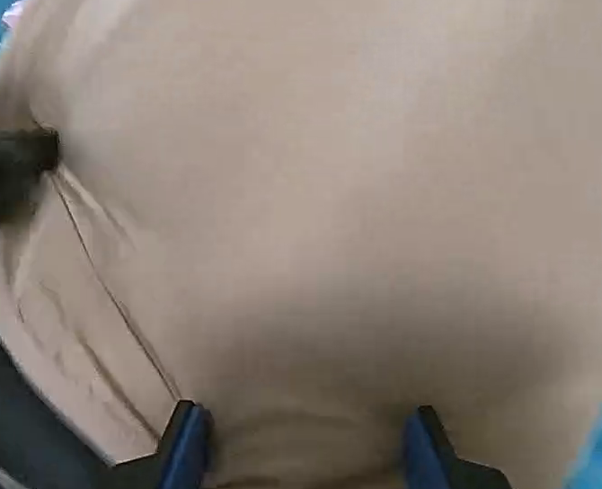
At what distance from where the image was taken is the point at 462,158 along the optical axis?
0.098 m

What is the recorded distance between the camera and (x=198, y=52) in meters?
0.121

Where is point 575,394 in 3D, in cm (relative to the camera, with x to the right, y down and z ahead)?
(5.5, 2.9, 9.7)

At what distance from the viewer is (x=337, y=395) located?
0.340ft

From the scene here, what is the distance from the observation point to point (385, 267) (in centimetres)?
9.7

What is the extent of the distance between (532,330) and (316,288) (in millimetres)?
41

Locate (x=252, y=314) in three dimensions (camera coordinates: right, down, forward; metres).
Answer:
(-0.009, 0.013, 0.104)

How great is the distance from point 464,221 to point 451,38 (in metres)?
0.038

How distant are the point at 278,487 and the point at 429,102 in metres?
0.083

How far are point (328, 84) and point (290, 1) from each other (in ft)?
0.086

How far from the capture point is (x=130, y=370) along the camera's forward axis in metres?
0.114

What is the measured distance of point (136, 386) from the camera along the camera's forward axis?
11.3 cm

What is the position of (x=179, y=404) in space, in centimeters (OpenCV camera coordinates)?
(-2.5, 3.2, 10.6)

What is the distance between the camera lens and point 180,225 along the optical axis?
11.5 cm

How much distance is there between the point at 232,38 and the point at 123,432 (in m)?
0.090

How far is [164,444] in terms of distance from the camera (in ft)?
0.303

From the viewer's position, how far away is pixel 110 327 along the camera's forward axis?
118 millimetres

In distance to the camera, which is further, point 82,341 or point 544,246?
point 82,341

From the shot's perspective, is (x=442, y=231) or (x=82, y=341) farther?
(x=82, y=341)

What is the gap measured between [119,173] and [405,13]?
74 millimetres
